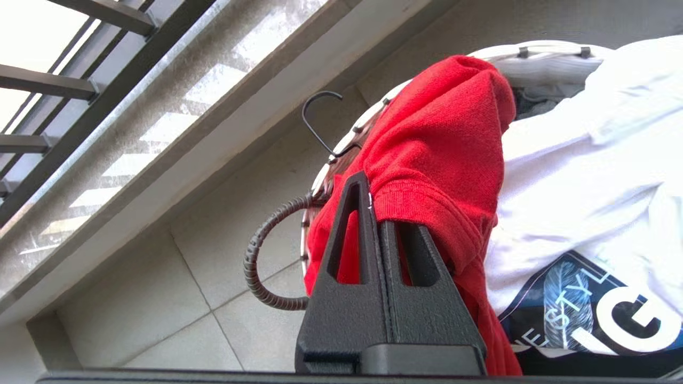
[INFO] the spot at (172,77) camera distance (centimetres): 47.1
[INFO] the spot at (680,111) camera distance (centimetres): 23.3
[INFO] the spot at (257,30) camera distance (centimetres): 43.0
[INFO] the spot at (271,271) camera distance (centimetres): 78.1
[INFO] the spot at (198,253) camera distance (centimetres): 83.6
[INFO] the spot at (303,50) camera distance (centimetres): 42.7
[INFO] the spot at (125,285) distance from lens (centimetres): 92.4
